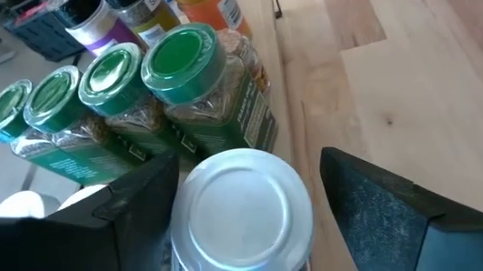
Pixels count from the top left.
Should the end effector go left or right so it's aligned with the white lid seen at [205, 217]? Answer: Confirmed: left.
